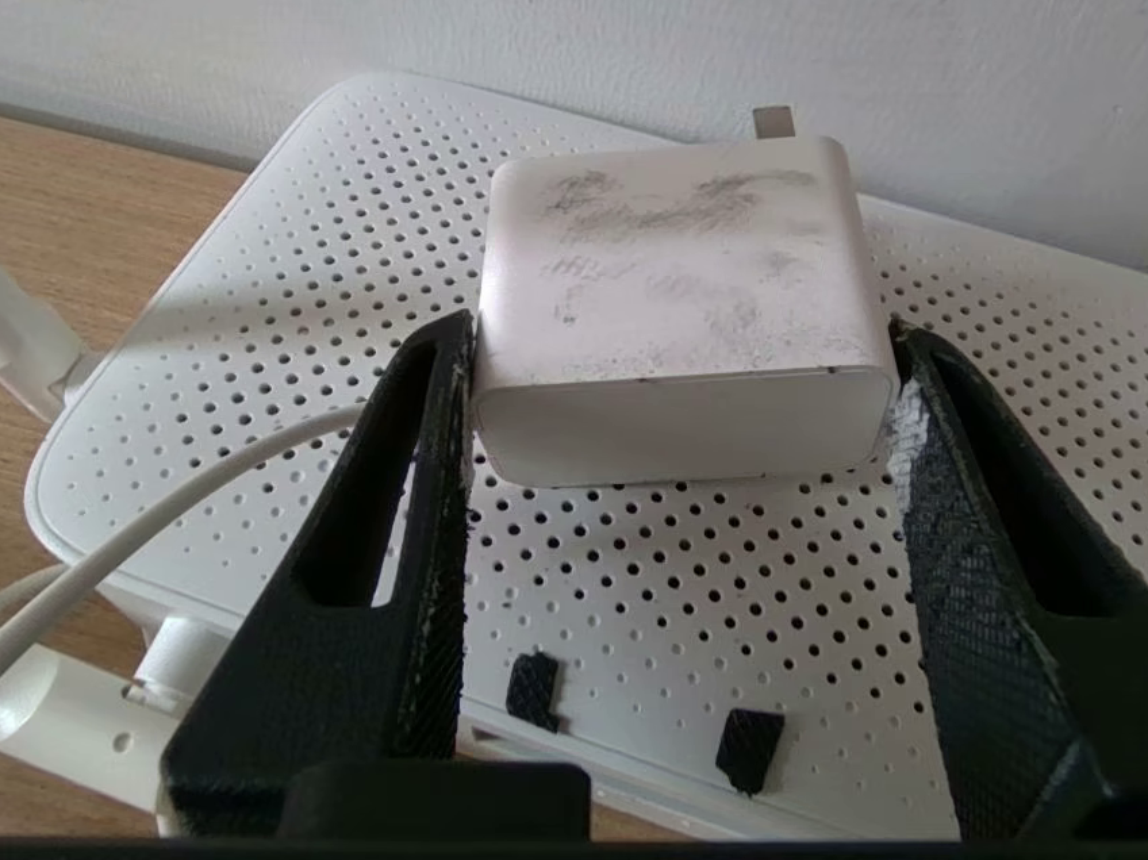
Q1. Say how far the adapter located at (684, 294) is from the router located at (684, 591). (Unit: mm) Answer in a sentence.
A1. That's roughly 45 mm.

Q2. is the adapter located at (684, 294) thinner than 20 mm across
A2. No

